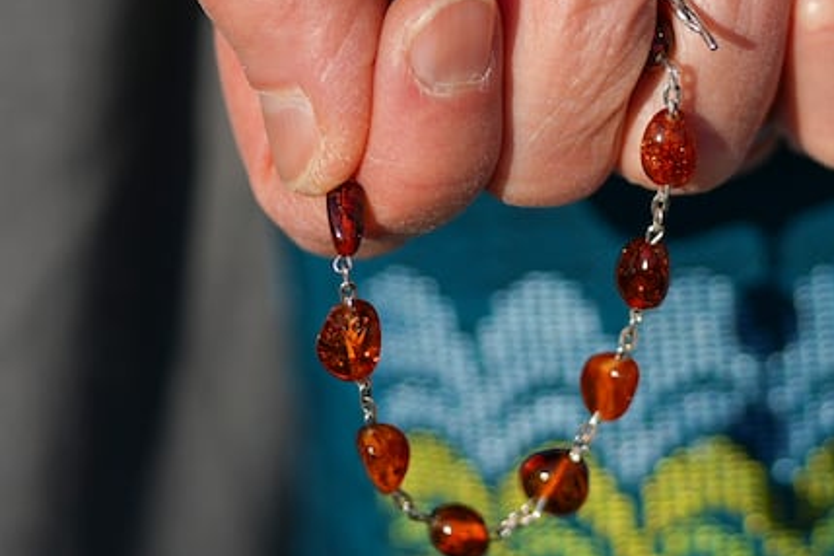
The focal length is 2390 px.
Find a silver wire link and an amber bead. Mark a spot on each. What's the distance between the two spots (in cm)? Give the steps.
Silver wire link: at (683, 4), depth ≈ 28.7 cm
Amber bead: at (350, 341), depth ≈ 30.6 cm
Difference across the image ≈ 5.9 cm
Depth difference = 30.6 - 28.7 = 1.9 cm
Distance = √(difference across the image² + depth difference²) = √(5.9² + 1.9²) = 6.2 cm
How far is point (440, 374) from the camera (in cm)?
35.1
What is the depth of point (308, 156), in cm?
28.4
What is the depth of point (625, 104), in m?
0.293
